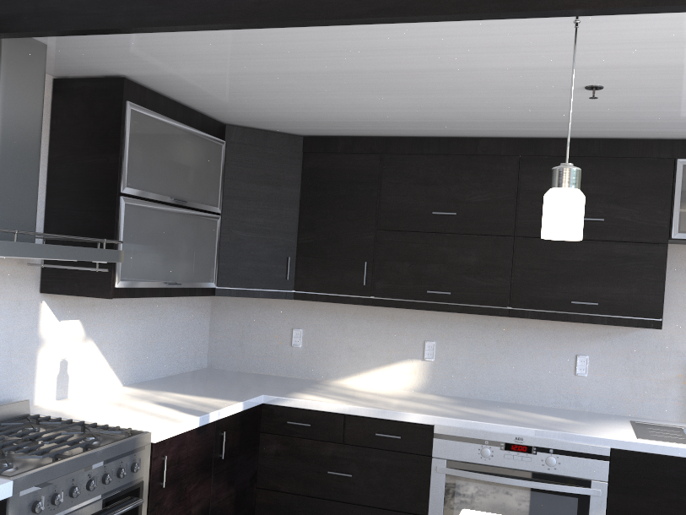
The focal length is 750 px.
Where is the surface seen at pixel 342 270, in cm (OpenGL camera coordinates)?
(0, -7, -407)

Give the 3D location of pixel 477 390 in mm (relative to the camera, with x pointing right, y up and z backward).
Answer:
(747, -741, -4154)

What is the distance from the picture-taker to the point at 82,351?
3.46 meters

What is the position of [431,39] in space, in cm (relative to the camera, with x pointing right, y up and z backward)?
(28, 68, -236)

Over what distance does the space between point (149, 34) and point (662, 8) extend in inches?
61.9

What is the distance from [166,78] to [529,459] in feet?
7.54

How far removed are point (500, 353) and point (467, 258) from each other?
2.05 ft

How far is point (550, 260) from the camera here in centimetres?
374

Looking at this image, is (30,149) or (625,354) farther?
(625,354)

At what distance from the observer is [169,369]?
422 cm

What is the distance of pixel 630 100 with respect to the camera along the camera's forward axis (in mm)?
2954

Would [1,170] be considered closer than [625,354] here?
Yes

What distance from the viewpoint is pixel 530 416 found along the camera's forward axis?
3.71 metres

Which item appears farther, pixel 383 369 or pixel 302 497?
pixel 383 369

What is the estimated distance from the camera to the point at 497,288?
3815 mm

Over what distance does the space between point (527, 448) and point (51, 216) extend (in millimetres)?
2330

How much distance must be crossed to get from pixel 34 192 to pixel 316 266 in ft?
5.75

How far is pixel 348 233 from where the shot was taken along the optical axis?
406 cm

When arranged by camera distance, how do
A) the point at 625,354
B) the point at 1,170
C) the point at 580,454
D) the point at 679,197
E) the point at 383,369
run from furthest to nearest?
the point at 383,369 > the point at 625,354 > the point at 679,197 > the point at 580,454 > the point at 1,170

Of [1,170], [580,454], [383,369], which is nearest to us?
[1,170]

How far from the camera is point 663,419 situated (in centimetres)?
387

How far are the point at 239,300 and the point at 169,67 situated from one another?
77.3 inches

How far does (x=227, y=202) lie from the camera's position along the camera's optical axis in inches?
156
